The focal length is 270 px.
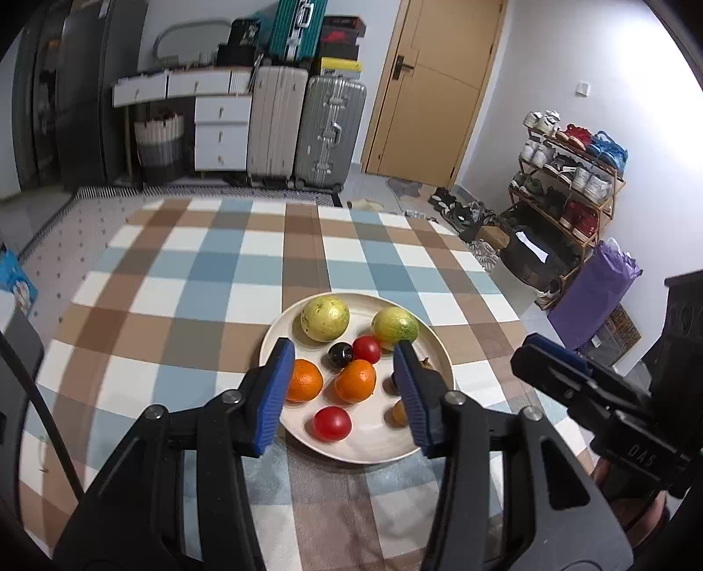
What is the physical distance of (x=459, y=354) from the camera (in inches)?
12.50

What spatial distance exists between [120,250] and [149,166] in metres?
1.496

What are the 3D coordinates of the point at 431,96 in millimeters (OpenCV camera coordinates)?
(719, -1474, 1797)

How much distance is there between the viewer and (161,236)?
370 millimetres

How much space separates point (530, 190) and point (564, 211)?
277 mm

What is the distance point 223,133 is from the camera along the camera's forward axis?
4.412ft

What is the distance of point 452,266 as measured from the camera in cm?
47.8

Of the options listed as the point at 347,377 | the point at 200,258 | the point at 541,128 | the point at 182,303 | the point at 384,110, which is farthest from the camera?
the point at 384,110

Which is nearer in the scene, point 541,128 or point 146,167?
point 541,128

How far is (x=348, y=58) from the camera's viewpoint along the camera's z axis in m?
1.270

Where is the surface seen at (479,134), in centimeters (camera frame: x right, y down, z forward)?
(125.5, -130.3, 203.2)

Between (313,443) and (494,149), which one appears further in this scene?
(494,149)

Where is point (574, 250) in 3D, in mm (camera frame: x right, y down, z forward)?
(1299, -139, 1111)

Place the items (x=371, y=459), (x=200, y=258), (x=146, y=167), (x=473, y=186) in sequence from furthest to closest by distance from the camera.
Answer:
1. (x=473, y=186)
2. (x=146, y=167)
3. (x=200, y=258)
4. (x=371, y=459)

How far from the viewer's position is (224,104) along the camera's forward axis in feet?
4.014

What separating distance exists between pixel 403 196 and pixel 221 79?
4.932 feet

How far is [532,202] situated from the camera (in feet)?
4.174

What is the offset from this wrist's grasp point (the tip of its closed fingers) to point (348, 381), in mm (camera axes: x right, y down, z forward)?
(4, 58, 90)

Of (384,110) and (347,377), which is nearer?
(347,377)

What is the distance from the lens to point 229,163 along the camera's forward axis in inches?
58.45

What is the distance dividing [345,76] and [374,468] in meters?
1.810

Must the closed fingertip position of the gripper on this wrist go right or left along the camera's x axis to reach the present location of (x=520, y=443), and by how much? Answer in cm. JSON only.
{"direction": "right", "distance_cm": 5.2}

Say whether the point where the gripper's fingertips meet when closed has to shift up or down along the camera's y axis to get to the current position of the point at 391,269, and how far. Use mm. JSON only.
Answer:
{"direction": "up", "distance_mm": 43}

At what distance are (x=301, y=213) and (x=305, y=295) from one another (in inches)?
8.72

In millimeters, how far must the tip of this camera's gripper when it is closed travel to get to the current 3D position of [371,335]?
154

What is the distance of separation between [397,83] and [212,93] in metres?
1.367

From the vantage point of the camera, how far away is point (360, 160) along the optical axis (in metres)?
2.126
